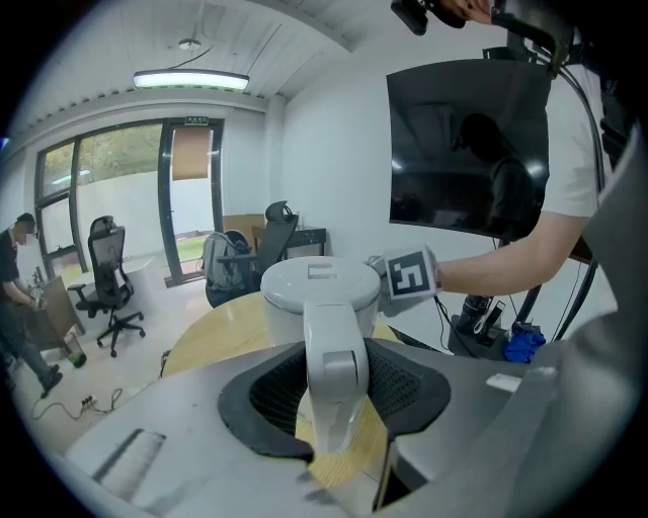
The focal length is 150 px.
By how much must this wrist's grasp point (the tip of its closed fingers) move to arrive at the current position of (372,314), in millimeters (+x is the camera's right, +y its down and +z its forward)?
(32, -5, 19)

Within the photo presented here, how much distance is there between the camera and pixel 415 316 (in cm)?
100.0

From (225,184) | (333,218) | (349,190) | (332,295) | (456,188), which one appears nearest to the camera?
(332,295)

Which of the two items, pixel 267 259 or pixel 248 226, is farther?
pixel 248 226

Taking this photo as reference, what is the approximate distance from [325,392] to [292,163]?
2137mm

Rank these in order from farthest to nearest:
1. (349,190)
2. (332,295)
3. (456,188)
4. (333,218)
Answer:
(333,218)
(349,190)
(456,188)
(332,295)

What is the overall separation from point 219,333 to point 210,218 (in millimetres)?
2345

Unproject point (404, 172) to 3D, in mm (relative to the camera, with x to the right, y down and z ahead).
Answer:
(295, -336, 502)

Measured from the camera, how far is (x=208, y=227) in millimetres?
1965

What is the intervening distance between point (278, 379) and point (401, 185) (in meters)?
0.657

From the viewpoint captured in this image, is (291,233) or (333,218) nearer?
(291,233)

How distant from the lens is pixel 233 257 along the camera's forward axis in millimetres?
757

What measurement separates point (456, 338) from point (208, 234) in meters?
2.876

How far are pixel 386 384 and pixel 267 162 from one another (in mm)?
2411

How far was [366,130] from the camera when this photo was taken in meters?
0.964

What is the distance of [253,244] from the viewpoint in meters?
1.988

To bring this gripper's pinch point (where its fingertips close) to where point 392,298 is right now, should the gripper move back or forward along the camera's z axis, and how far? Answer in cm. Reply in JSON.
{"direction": "forward", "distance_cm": 8.7}

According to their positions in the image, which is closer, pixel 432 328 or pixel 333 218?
pixel 432 328

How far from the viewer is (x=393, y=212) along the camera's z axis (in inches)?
22.62

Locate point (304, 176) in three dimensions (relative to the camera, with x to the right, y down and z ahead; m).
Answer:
(-0.262, -0.952, 1.597)

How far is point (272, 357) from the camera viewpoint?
7.8 centimetres

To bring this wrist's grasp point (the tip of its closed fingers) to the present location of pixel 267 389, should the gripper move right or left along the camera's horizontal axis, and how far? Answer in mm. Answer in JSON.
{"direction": "left", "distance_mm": 37}

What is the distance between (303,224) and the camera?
1.777 meters

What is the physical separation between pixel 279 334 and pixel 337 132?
1.610m

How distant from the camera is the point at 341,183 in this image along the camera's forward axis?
125.8cm

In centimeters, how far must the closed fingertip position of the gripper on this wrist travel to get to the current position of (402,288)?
12.1

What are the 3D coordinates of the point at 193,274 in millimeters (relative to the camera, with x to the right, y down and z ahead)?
(-2102, 229, 1956)
